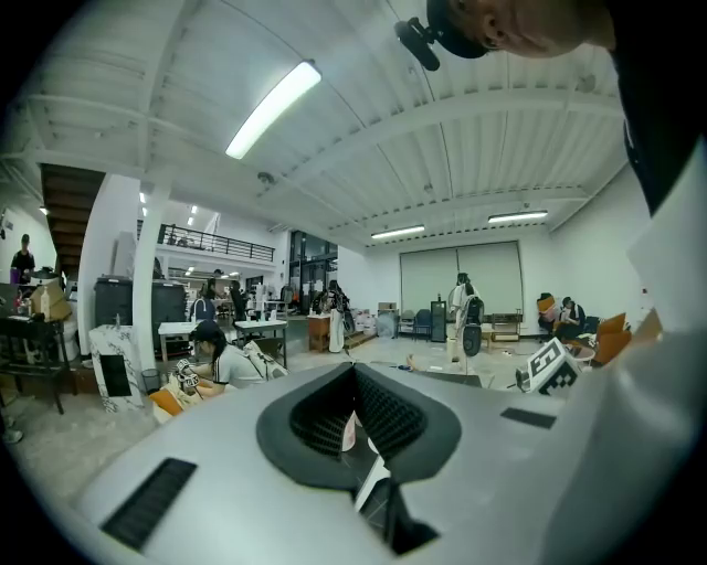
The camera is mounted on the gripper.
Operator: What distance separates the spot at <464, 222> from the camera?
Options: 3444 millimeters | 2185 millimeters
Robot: 3444 millimeters
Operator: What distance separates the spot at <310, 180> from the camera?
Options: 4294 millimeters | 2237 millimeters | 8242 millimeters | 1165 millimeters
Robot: 2237 millimeters
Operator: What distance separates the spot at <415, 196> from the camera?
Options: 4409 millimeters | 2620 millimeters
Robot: 2620 millimeters
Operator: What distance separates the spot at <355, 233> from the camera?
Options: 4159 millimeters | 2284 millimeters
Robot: 4159 millimeters
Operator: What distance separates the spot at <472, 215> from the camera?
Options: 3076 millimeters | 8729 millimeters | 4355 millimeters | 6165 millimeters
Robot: 3076 millimeters
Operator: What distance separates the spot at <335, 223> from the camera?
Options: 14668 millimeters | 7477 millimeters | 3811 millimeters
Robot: 3811 millimeters
